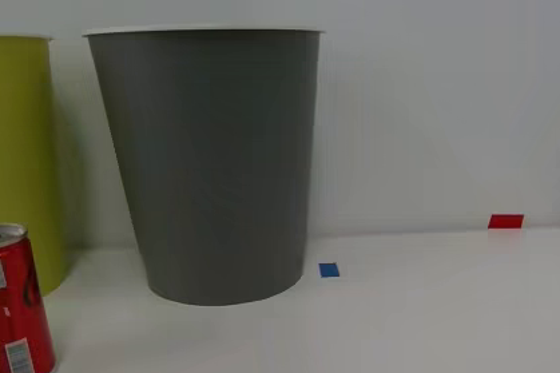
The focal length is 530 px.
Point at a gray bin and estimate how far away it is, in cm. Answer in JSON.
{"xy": [210, 174], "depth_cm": 41.6}
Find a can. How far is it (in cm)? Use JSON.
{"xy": [16, 306], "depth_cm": 33.0}
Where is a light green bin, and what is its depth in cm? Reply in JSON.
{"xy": [22, 159], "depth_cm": 44.1}
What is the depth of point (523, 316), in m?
0.45
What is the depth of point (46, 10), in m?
0.51
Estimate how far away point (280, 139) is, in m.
0.43
